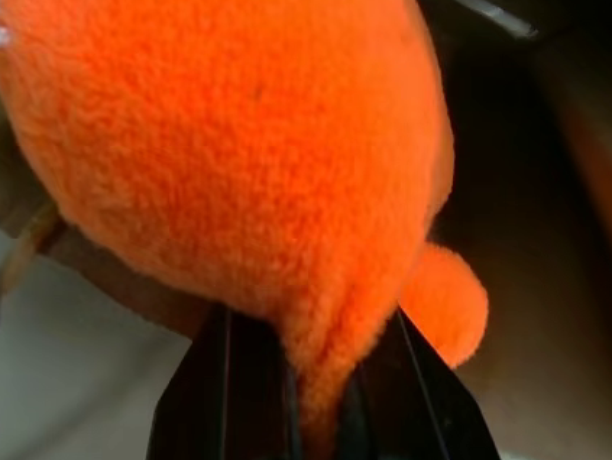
Q: Point (167, 84) vs point (466, 356), which is nearer the lens?
A: point (167, 84)
Q: what is distance of point (191, 86) to the camera
Answer in inches. Number only.
A: 2.4
Q: camera to point (142, 206) distance pls
Answer in inches. Number only.
A: 2.5
Q: Of point (455, 279) and point (170, 0), which sits deeper in the scene?
A: point (455, 279)
Q: Tell me how far it is between point (466, 356) and point (191, 86). Answer in inches. Number only.
A: 2.9
